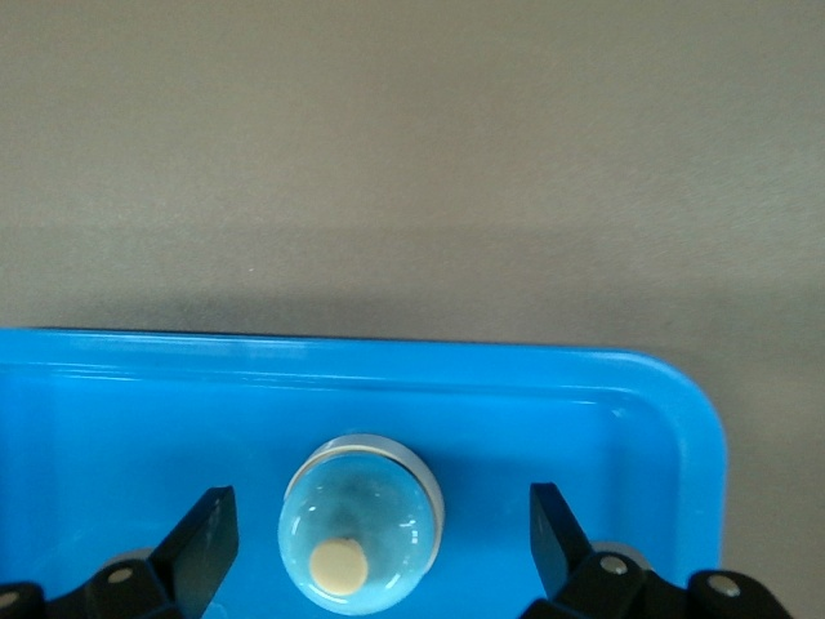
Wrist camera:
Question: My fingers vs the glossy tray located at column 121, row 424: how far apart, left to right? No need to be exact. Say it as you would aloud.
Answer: twelve centimetres left

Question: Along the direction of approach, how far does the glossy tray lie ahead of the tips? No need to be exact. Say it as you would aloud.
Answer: six centimetres

